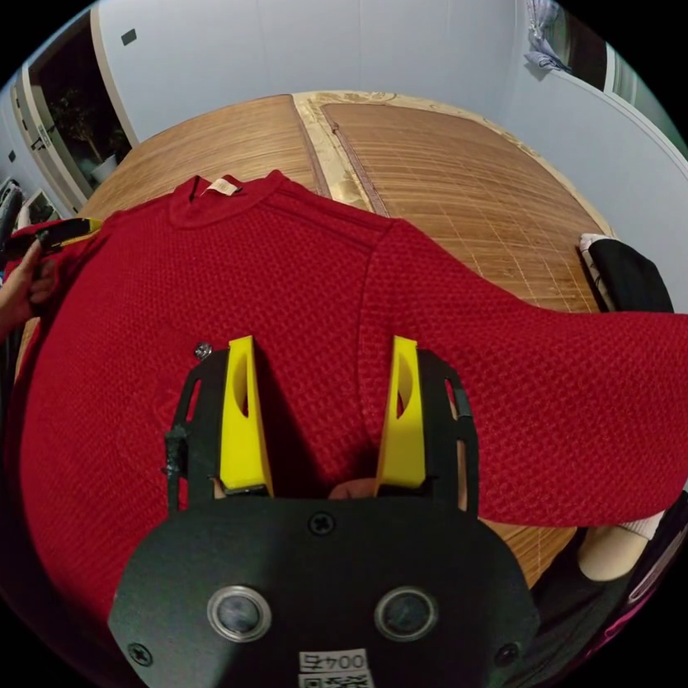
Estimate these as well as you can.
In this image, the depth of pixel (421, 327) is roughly 16.7 cm.
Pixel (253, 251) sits 21.1 cm from the camera.
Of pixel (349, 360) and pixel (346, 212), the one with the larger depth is pixel (346, 212).
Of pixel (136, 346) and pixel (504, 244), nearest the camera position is pixel (136, 346).
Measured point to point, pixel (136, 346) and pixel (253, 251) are 15.5 cm apart.
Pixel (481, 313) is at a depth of 17.0 cm.
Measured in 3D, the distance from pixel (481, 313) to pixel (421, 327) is 5.7 cm.
